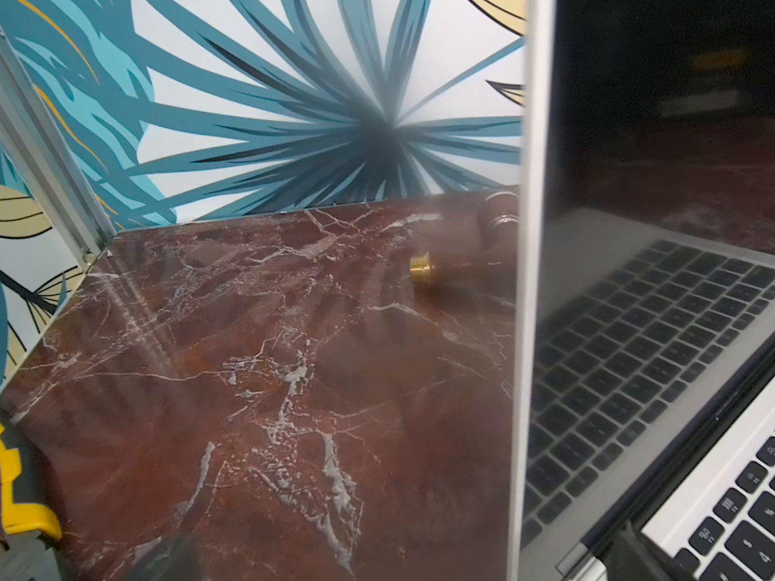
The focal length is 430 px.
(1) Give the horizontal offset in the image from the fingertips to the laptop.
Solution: Right: 175 mm.
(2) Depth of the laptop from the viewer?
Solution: 215 mm.
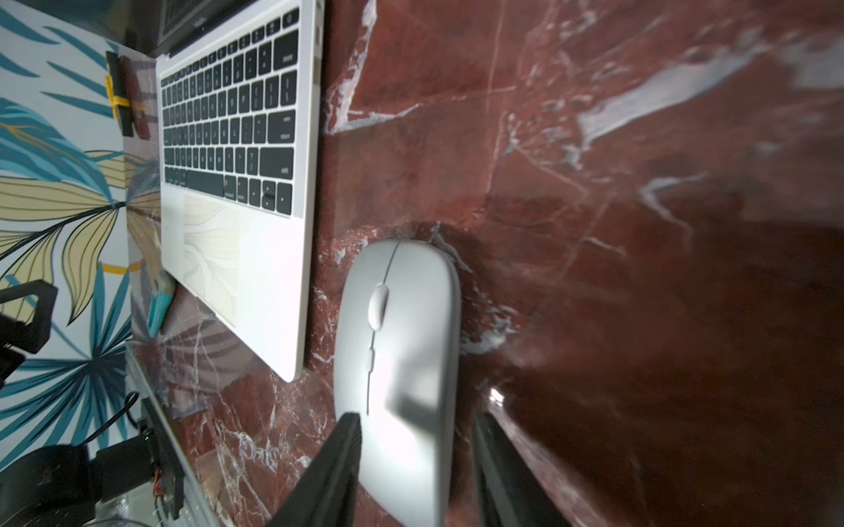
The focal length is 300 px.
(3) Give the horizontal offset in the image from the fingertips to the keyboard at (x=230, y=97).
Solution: Left: 134 mm.
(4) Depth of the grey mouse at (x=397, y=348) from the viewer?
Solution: 107 mm.
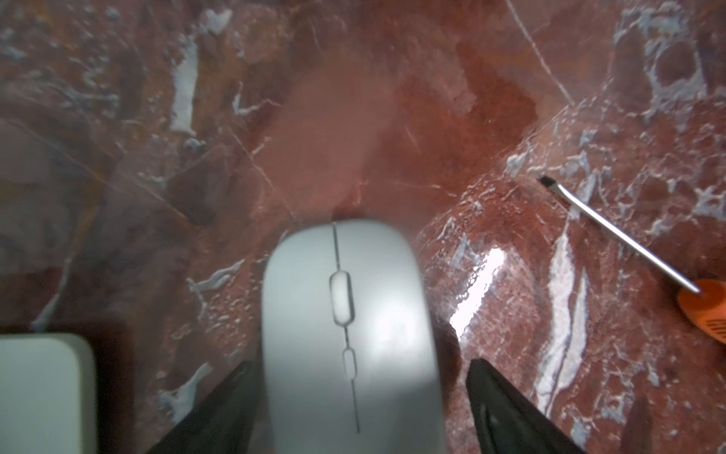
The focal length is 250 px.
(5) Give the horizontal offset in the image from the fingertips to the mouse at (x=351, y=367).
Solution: Left: 4 mm.
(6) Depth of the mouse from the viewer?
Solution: 83 mm.
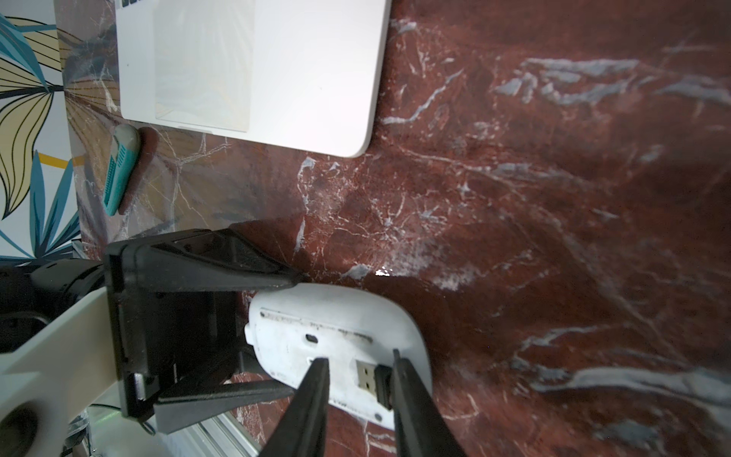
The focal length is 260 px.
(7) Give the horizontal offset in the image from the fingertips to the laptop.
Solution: Left: 62 mm.
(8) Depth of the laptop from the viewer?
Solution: 150 mm.
